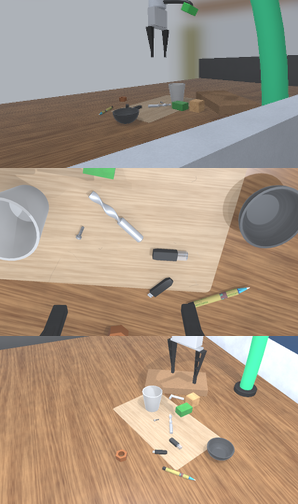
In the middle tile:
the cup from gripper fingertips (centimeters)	23.0
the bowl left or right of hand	right
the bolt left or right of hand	left
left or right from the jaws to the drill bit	left
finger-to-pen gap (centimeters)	27.9
